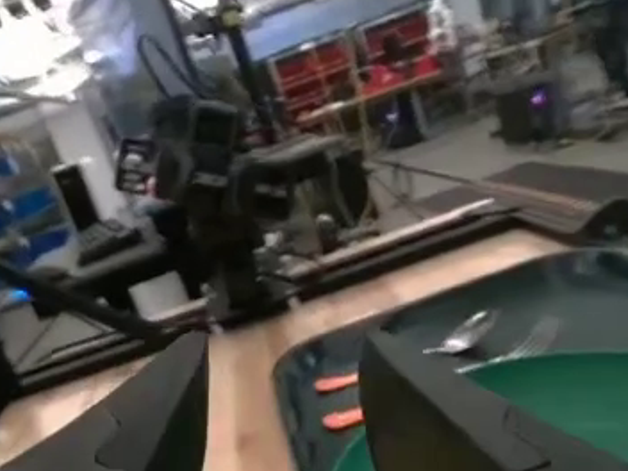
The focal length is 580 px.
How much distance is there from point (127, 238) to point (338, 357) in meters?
0.928

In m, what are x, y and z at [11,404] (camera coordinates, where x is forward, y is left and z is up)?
(0.800, 0.450, -0.252)

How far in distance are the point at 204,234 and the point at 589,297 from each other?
17.26 inches

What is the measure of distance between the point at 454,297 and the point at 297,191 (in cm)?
20.4

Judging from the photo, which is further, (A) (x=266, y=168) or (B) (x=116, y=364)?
(B) (x=116, y=364)

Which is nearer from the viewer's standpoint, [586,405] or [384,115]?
[586,405]

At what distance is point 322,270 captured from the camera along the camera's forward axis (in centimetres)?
89.9

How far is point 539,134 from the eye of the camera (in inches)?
216.81

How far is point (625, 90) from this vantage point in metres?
5.374

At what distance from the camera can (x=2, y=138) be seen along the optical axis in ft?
14.491

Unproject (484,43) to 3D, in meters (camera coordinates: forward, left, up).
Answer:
(5.480, -1.478, 1.693)

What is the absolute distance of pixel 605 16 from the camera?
5320 millimetres

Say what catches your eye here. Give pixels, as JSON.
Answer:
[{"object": "fork", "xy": [521, 345]}]

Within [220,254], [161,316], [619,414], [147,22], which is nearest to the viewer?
[619,414]

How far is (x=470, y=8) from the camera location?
5423mm

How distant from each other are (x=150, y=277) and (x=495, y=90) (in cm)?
485.9

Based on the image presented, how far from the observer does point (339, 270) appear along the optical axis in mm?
879

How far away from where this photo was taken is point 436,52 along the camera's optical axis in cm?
550.5
